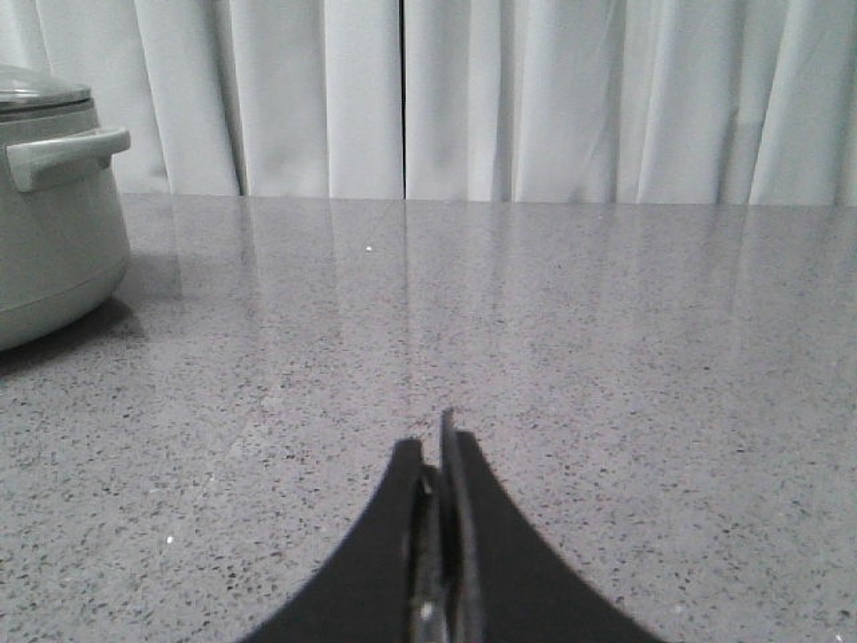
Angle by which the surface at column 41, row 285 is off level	89 deg
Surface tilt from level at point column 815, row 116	84 deg
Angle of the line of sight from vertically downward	67 deg
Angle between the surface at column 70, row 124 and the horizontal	79 deg
